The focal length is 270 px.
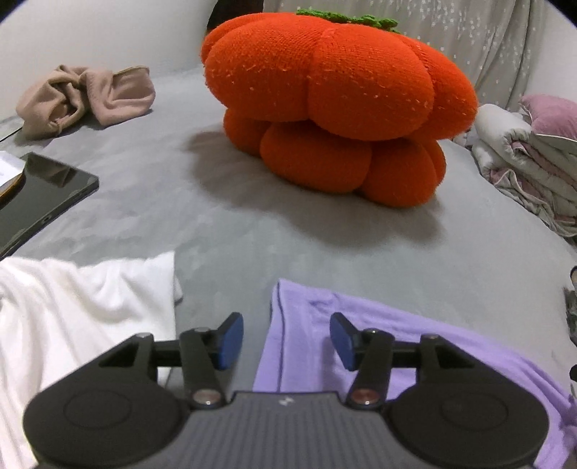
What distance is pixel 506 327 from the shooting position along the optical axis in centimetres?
21.1

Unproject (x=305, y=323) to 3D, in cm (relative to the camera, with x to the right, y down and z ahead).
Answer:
(1.2, 4.6, 17.5)

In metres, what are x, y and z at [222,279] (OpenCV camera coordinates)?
(-0.045, 0.018, 0.187)

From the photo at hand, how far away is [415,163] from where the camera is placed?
0.29m

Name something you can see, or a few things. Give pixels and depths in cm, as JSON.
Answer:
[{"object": "lilac garment", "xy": [310, 342], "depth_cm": 16.5}, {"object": "grey sheet", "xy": [252, 231], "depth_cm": 23.2}, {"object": "orange pumpkin cushion", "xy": [335, 108], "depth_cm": 19.8}, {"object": "white garment", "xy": [72, 310], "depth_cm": 11.6}, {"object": "grey bed", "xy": [288, 235], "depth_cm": 23.9}]

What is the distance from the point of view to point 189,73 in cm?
90.8

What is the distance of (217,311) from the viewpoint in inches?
6.57

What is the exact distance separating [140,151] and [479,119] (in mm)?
1184

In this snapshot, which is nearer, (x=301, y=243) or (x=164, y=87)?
(x=301, y=243)

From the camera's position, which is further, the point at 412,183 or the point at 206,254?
the point at 412,183

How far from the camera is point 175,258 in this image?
0.19 meters

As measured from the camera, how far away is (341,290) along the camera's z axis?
0.20m

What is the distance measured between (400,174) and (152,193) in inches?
10.83

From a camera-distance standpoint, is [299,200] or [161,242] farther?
[299,200]

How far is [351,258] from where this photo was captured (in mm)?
236

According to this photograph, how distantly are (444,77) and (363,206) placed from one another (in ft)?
0.59

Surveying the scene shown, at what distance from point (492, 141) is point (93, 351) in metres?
1.03

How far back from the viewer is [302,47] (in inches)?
6.89
